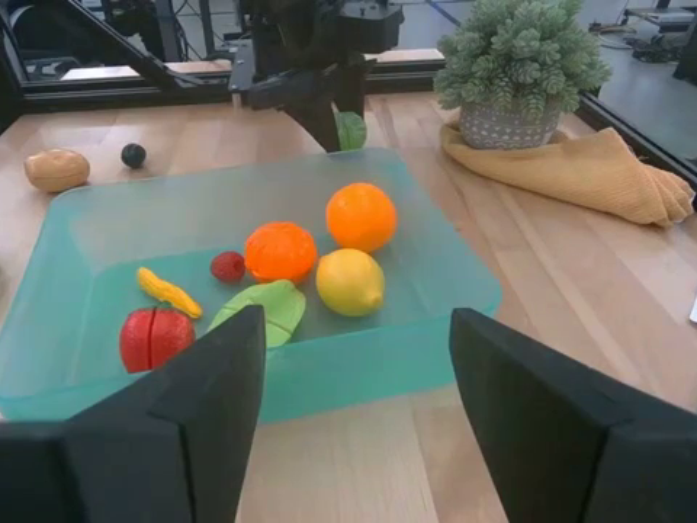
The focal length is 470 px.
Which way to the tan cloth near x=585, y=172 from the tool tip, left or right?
Easy: right.
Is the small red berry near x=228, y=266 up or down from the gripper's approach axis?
Move the gripper down.
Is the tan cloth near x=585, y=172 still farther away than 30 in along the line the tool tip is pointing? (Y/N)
N.
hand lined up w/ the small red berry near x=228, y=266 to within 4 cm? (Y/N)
N.
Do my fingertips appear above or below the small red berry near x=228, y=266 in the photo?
The fingertips appear below the small red berry near x=228, y=266 in the photo.
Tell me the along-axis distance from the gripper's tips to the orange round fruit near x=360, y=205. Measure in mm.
Estimated 239 mm.
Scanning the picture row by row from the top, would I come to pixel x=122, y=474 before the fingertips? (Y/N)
N.
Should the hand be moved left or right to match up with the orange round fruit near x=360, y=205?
right
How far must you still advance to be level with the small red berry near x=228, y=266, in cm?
About 22.4 cm, forward only.
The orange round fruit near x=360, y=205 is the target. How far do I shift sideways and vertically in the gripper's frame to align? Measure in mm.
You'd move 24 mm right and 29 mm down.
